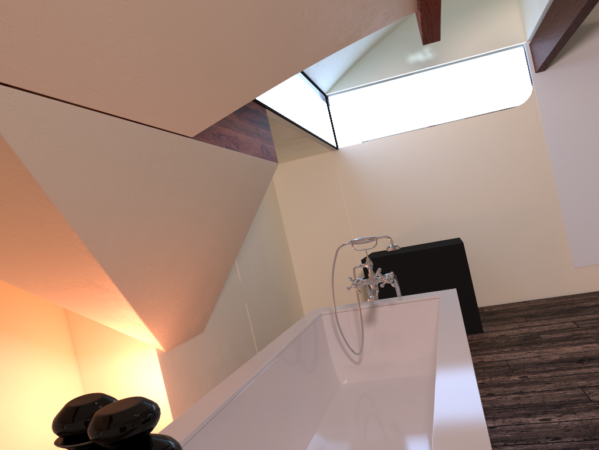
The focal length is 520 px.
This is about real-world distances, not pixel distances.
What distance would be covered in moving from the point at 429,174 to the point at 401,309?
3038 millimetres

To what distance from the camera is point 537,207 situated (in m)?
5.15

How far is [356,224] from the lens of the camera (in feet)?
18.5

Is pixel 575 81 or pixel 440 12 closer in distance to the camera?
pixel 440 12

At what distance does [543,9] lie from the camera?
432cm

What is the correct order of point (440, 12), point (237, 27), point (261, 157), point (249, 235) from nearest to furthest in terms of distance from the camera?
point (237, 27) → point (440, 12) → point (261, 157) → point (249, 235)

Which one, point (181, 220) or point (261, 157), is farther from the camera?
point (261, 157)

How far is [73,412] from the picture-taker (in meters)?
0.93

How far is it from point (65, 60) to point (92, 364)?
2239 mm

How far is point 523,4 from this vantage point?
4.94 metres

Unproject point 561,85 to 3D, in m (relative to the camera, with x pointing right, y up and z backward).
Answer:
(2.55, 1.55, -5.04)

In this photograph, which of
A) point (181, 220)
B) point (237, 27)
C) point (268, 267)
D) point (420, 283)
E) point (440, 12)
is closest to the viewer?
point (237, 27)

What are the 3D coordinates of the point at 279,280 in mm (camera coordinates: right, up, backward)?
(-201, -354, -5316)

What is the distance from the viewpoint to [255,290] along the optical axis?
182 inches

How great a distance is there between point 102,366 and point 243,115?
5.53ft

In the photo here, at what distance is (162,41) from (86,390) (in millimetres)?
2356

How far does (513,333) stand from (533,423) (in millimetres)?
1746

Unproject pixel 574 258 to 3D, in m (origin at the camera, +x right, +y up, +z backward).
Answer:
(2.70, -0.12, -5.10)

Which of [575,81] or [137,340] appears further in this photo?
[575,81]

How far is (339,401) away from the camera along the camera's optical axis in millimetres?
2425

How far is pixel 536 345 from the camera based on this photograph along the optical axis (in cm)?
369

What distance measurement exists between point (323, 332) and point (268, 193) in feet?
9.99

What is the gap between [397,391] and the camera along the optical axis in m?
2.41
